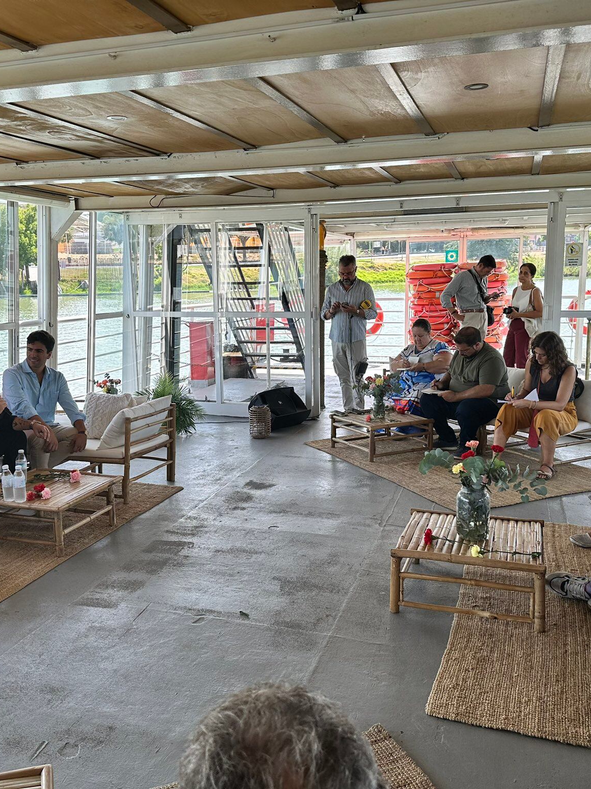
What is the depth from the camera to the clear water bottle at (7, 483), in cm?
496.1
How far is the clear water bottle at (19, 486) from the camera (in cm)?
494.9
